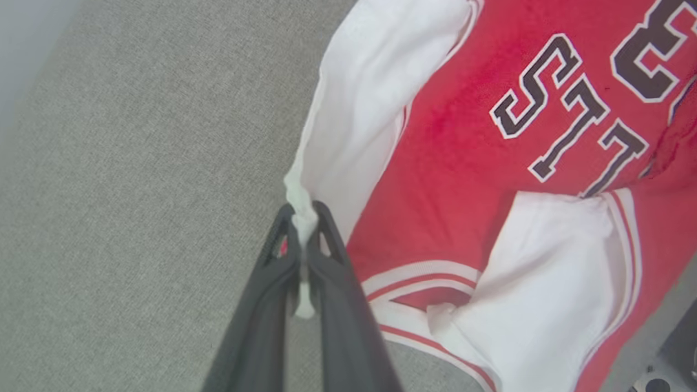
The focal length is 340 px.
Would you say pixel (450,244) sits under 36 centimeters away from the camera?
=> Yes
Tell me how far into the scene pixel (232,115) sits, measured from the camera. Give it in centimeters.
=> 22.9 centimeters
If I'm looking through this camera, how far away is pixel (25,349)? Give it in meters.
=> 0.237 meters
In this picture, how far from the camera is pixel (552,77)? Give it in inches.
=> 8.5 inches
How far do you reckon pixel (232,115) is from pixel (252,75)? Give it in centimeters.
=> 3.1 centimeters
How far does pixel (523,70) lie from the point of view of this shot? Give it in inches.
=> 8.6 inches
